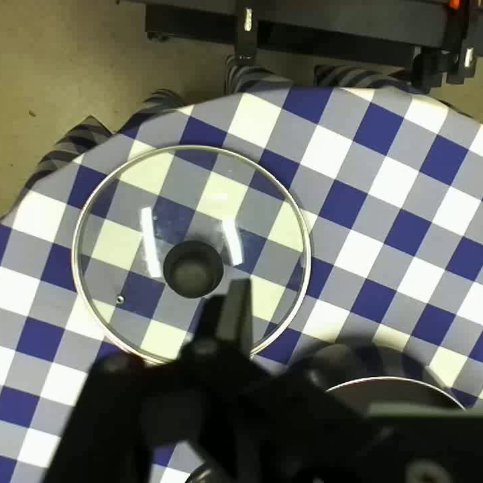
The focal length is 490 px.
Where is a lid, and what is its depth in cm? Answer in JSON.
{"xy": [192, 225], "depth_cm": 51.6}
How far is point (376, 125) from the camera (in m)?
0.51
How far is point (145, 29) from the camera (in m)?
1.12
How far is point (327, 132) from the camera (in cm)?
50.7
